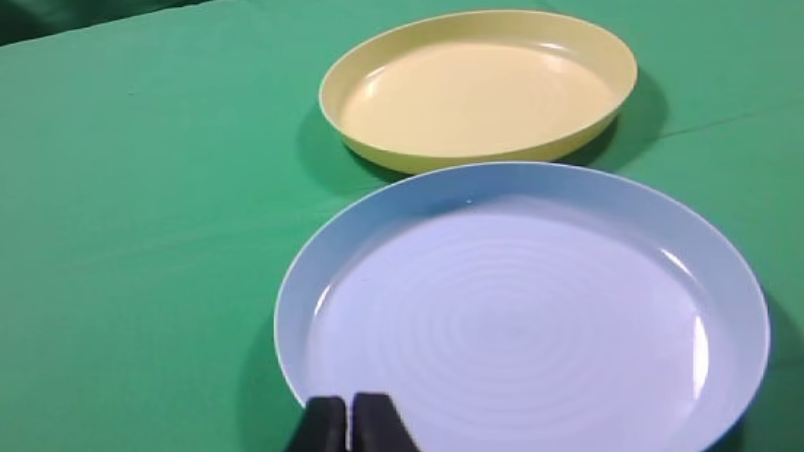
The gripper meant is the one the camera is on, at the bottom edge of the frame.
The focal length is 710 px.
- Still short of the light blue plate located at <730, 371> after the jaws advance 6 centimeters straight ahead? (Y/N)
- Y
- How far do I need to slide sideways to line up with the light blue plate located at <730, 371>? Reply in plain English.
- The off-center distance of the light blue plate located at <730, 371> from the gripper centerline is 14.4 centimeters to the right.
